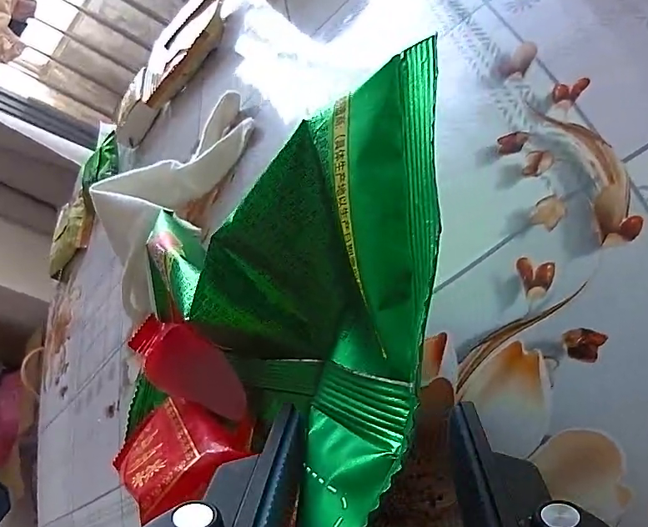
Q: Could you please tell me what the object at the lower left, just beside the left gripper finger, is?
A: It is a shiny red packet with gold-coloured markings.
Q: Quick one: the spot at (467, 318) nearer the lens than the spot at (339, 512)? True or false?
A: false
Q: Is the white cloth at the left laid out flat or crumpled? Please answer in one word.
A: Crumpled
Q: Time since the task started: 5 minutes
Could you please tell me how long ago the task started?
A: The task started 5 minutes ago.
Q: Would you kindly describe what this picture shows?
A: Shiny green and red wrappers lie near a gripper's two dark fingers on a tiled surface with a floral pattern, with a white cloth and other items behind them.
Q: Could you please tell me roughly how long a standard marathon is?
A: About 42 kilometres
